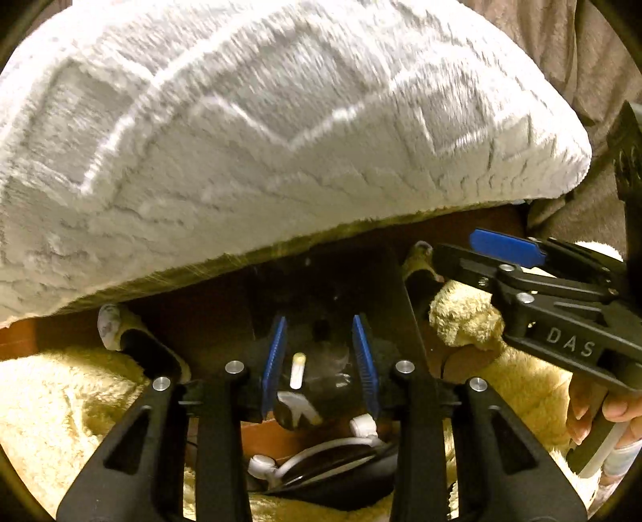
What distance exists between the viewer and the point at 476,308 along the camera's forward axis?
12.30 inches

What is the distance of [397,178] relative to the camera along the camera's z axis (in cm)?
15.4

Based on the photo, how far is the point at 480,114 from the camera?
0.385ft

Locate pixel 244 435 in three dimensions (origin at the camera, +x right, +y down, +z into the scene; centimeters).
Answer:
(-15.3, 35.3, 38.4)

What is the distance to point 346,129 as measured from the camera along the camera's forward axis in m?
0.105

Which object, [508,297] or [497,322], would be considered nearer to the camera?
[508,297]

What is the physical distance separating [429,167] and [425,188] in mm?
26

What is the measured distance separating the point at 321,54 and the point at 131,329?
1.596ft

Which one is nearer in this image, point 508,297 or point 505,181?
point 508,297

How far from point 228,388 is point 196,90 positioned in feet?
0.332

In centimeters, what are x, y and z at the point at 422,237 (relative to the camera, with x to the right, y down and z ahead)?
(26.0, -5.5, 60.1)

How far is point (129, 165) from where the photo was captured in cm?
7.1

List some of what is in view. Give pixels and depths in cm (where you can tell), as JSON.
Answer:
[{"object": "cream fleece rug", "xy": [72, 402]}, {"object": "small pale stick-shaped scrap", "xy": [298, 370]}, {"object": "big grey-white plush cushion", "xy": [261, 141], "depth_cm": 9.4}]

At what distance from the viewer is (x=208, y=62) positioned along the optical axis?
0.193 ft

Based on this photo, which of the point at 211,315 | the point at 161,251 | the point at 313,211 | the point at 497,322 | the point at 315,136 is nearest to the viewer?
the point at 315,136

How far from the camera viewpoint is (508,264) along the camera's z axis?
0.302 feet

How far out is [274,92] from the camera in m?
0.079

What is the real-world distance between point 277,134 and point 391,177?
0.279ft
